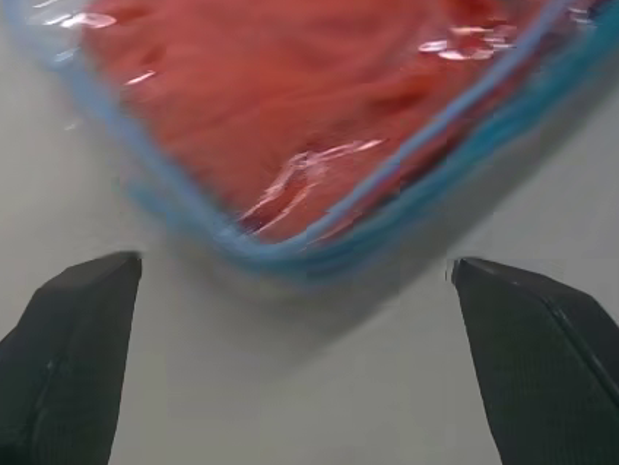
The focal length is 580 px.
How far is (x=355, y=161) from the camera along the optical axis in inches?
6.28

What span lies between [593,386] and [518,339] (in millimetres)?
15

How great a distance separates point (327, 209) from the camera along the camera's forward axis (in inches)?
6.17

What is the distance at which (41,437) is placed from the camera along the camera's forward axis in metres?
0.057

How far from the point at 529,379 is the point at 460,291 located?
28 millimetres

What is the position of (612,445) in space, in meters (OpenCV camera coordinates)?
(0.033, 0.023, 0.064)

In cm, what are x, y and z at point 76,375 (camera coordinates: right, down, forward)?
(-2.8, 1.7, 6.6)

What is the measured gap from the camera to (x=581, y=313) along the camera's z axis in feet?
0.249

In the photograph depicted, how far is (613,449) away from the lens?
6.4 centimetres

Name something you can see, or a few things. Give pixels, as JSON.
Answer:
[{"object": "clear plastic pouch", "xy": [275, 236]}, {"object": "orange cloth", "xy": [291, 47]}]

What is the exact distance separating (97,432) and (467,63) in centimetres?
13.7

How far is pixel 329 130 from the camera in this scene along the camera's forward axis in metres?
0.162

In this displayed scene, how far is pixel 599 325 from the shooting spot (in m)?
0.074

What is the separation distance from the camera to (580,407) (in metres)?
0.069
